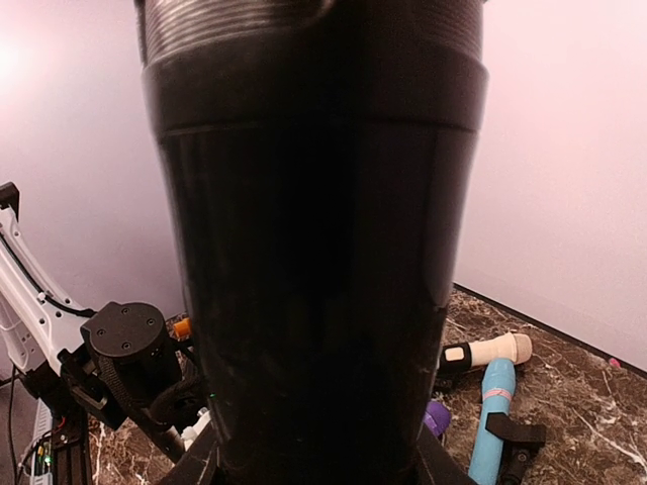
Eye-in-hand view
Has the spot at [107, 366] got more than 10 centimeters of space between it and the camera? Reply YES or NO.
YES
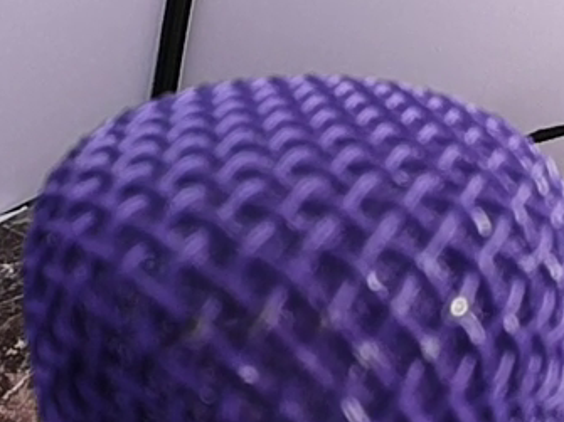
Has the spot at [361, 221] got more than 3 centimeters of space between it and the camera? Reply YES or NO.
YES
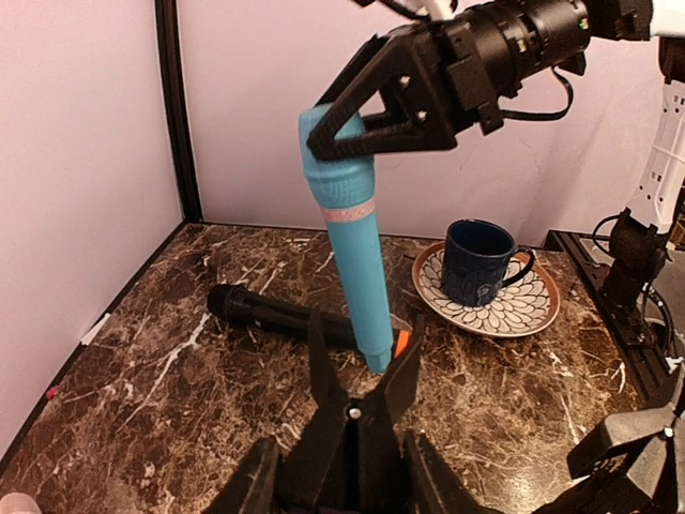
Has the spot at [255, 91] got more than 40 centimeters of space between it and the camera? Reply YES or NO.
YES
